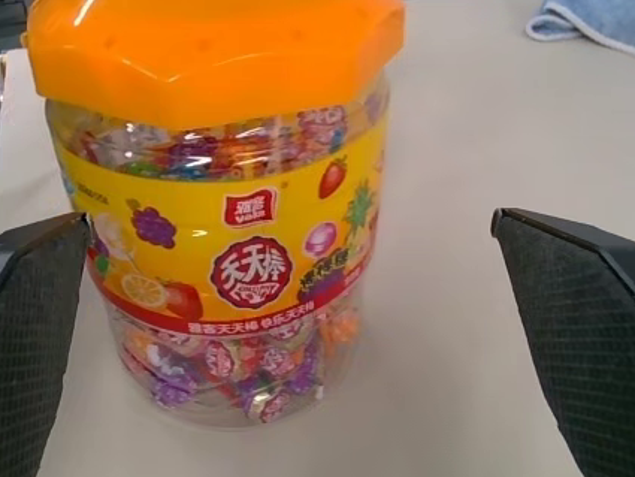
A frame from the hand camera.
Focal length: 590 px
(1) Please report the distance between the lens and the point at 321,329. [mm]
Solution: approx. 254 mm
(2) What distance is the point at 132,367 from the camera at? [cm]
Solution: approx. 26.2 cm
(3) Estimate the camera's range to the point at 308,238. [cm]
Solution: approx. 20.9 cm
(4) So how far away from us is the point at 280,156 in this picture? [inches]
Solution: approx. 7.4 in
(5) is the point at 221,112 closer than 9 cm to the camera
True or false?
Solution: false
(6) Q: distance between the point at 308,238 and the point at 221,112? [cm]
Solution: approx. 5.9 cm
